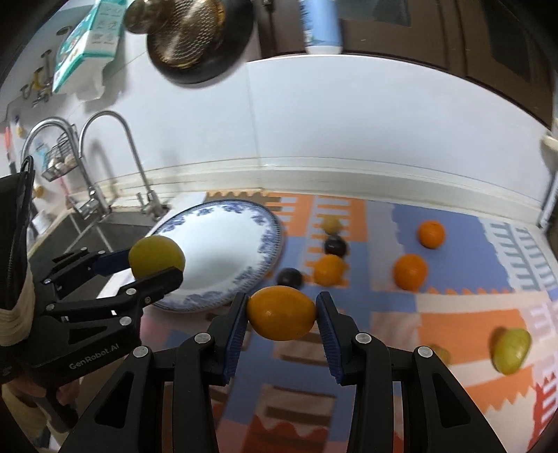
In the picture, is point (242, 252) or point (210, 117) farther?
point (210, 117)

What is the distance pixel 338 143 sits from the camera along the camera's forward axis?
0.331m

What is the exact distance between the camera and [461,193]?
0.295 m

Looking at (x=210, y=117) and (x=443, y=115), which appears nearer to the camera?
(x=443, y=115)

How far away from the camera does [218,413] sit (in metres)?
0.130

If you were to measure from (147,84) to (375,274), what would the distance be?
55.0 centimetres

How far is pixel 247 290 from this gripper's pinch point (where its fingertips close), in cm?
9.7

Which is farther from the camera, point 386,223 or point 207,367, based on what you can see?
point 386,223

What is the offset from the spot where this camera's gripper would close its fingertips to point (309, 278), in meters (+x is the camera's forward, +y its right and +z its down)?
(0.108, 0.029, 0.007)

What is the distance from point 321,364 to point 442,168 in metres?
0.377

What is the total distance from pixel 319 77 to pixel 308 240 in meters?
0.256

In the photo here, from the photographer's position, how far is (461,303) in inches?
6.91

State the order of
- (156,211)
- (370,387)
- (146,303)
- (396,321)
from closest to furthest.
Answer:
(370,387) < (146,303) < (396,321) < (156,211)

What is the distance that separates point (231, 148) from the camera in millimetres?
382

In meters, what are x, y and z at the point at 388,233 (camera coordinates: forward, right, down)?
(0.279, 0.151, -0.009)

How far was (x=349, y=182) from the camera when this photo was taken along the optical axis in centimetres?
35.8

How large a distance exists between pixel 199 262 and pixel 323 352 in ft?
0.624

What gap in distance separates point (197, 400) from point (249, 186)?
0.399 meters

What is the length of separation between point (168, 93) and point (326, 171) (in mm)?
359

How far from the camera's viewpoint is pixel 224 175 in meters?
0.409

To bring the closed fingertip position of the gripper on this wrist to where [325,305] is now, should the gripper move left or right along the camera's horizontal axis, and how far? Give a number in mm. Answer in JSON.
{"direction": "right", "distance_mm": 20}

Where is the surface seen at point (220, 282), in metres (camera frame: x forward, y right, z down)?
(0.235, -0.070, 0.048)

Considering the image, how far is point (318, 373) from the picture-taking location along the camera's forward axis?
0.155 m

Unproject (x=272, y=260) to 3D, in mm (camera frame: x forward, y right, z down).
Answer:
(246, -12, 24)

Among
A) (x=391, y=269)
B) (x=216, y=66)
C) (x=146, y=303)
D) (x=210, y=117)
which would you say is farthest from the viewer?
(x=210, y=117)

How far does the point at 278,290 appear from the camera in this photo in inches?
4.48

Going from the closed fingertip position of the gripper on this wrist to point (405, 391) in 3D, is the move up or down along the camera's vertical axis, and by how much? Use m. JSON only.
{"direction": "down", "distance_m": 0.023}
